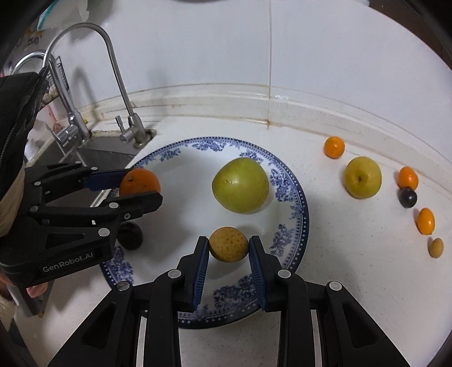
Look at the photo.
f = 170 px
- pos of the small dark plum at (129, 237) relative to cam, x right, y up, z backward, in mm
= (-88, -38, -133)
- Roughly where is the green pear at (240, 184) relative to the camera, in mm? Use x right, y up, z backward for the axes and give x, y, z.
= (9, 8, -134)
